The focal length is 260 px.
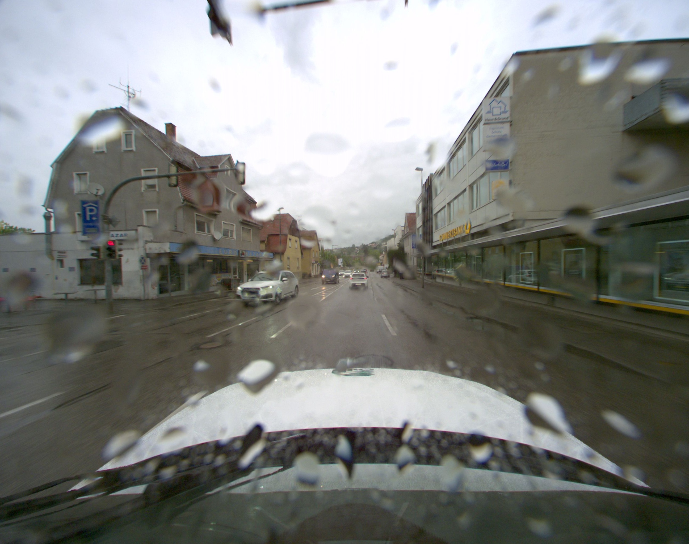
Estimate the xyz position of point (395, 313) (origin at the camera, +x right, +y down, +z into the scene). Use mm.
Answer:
(1698, 1574, 9583)

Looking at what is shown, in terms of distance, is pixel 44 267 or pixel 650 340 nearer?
pixel 650 340

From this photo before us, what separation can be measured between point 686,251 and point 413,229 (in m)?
40.1

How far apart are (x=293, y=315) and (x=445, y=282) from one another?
58.6 feet

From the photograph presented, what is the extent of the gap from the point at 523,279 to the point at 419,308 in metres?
4.70

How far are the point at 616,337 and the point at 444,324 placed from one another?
3528 millimetres

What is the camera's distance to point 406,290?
2140cm

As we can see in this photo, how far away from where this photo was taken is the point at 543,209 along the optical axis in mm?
11127

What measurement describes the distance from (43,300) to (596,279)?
90.5 ft

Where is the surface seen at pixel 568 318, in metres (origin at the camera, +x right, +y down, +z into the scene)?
(6.44, 1.39, 7.57)

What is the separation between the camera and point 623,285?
678cm

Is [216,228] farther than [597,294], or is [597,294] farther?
[216,228]

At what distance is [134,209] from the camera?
59.9 ft

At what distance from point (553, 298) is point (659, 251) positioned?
3.24 meters

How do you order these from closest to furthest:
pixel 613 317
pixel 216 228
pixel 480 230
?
pixel 613 317, pixel 480 230, pixel 216 228

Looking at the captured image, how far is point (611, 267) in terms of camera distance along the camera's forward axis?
23.0 feet

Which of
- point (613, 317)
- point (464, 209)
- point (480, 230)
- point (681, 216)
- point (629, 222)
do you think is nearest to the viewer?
point (681, 216)

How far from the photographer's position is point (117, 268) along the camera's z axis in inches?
727

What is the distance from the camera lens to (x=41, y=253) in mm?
15781

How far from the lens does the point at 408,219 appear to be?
47.0m

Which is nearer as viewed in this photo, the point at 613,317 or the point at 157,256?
the point at 613,317

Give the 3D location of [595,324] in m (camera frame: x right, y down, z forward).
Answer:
(6.28, 1.37, 6.58)

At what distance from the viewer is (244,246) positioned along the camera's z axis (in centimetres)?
2640
